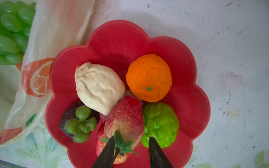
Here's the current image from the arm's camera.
### Tell me the distance from the camera to the red plate at pixel <189, 73>. [inches]
Around 5.4in.

### right of the claw: the red plate at pixel <189, 73>?
Yes.

### camera view, up or down, to get the fingers pointed at the red plate at pixel <189, 73>
Up.

